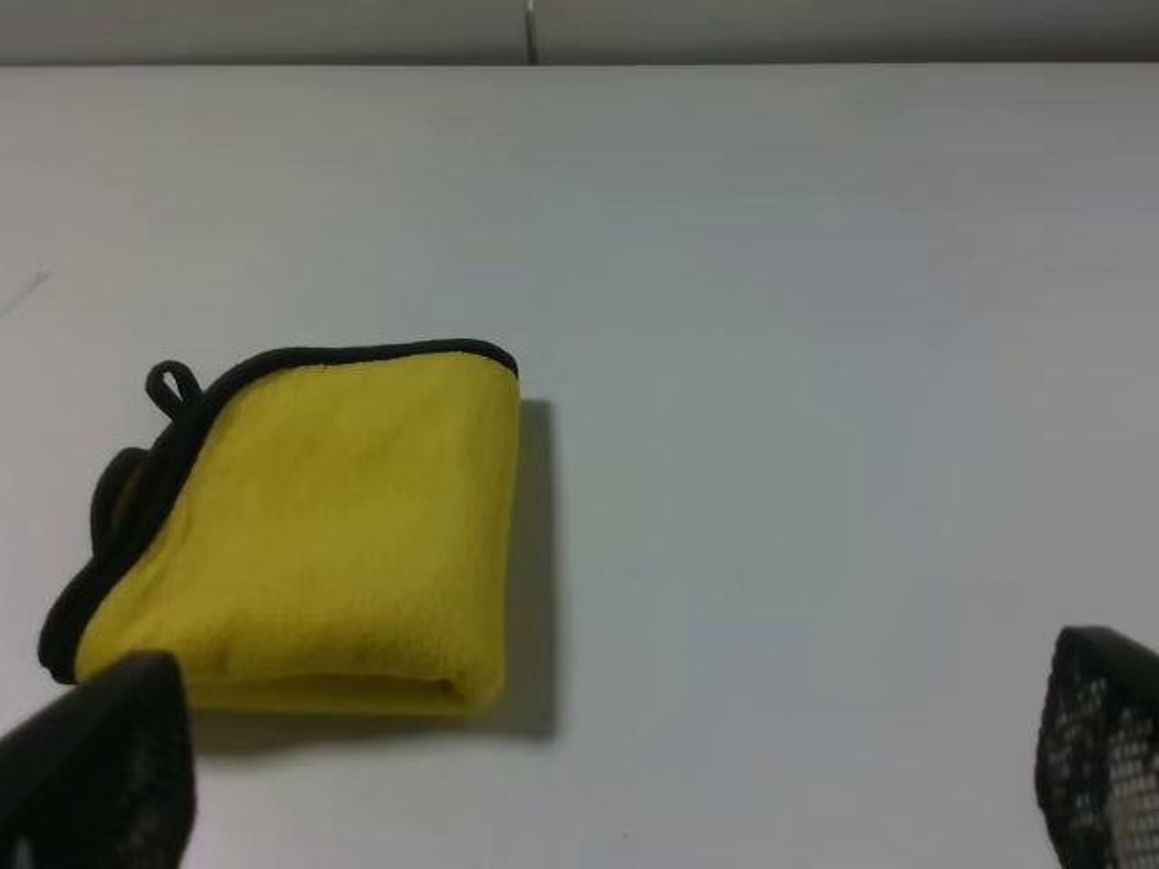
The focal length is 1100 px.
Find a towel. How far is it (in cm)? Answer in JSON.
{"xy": [326, 525], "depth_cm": 39.5}
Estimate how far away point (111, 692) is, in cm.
9.7
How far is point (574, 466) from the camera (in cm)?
46.4
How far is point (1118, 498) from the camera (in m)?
0.444
